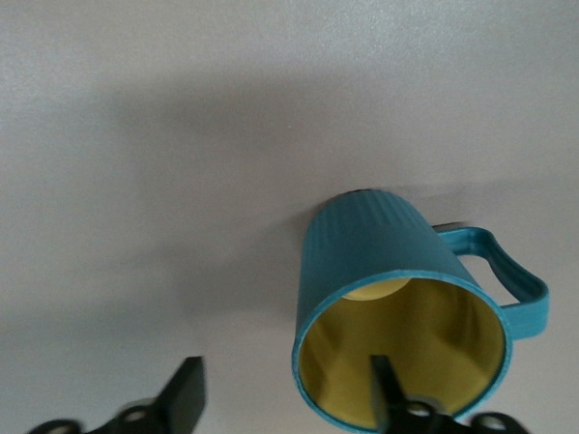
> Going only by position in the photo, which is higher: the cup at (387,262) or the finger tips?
the cup at (387,262)
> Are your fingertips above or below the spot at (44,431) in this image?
above
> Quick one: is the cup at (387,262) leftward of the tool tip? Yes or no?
no
